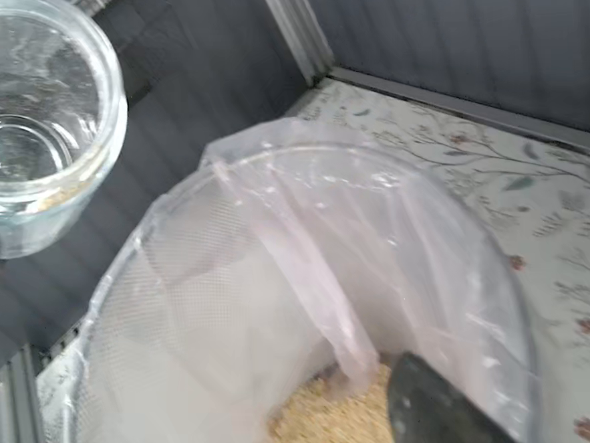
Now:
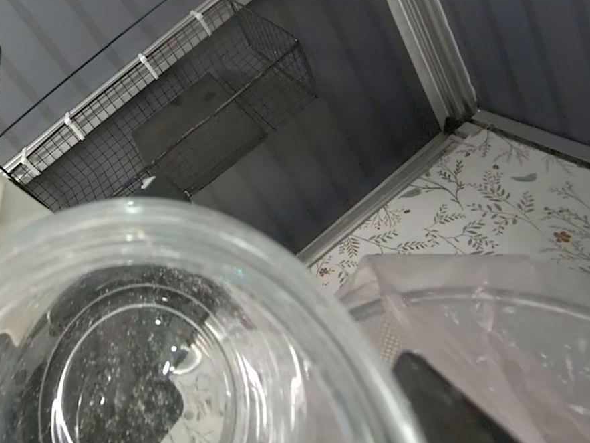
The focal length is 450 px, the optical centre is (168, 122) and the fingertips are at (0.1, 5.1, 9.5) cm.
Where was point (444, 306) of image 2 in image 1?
[247, 160]
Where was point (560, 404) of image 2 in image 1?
[310, 204]
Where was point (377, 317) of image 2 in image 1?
[209, 181]
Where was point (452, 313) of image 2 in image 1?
[250, 162]
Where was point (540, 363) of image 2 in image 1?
[297, 178]
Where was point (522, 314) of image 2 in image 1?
[287, 151]
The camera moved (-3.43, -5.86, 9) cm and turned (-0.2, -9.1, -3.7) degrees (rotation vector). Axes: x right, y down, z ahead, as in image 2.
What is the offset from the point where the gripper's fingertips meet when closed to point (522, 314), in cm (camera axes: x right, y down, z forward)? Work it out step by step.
Match in image 1: (287, 151)
Lens distortion: small
Corrected for the turn = (287, 151) rotated by (0.2, 9.1, 3.7) degrees = (365, 161)
Shift in x = 365 - 522 = -157 px
Pixels from centre = 365 - 168 = 197 px
Depth = (focal length * move right - pixels from centre * move ahead) / shift = (450 * (-3.43) - 197 * 9) / (-157) = (-1543.5 - 1773) / (-157) = -3316.5 / (-157) = 21.1 cm
Right of the camera: about 16.7 cm
Down from the camera: about 8.4 cm
From the fingertips = (right, down, depth) - fingertips = (16.7, 8.4, 21.1) - (0.1, 5.1, 9.5) = (16.6, 3.3, 11.6) cm
Would the fingertips close on that exact spot? no
